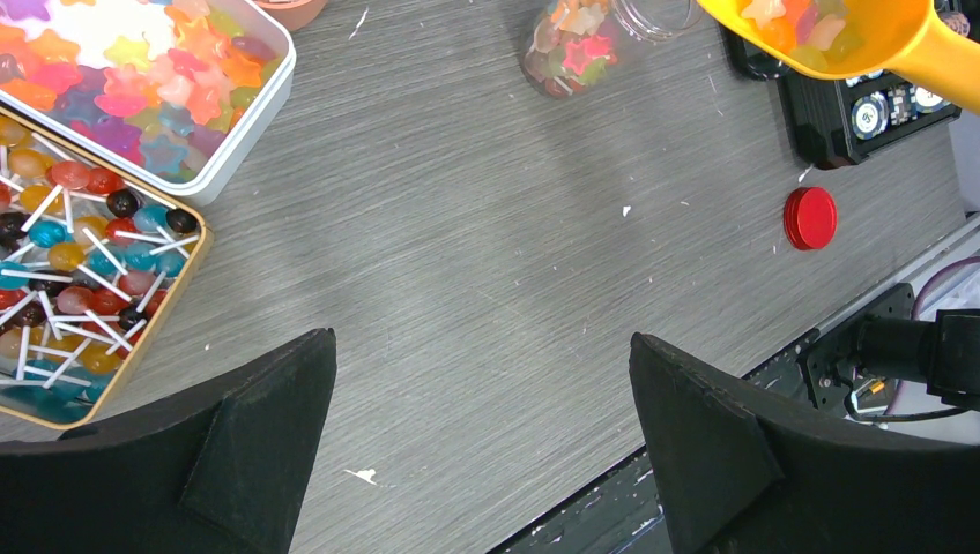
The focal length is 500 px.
the yellow scoop located at [913, 46] lateral side	Right.
end effector to the yellow scoop located at [913, 46] axial	14.8 cm.
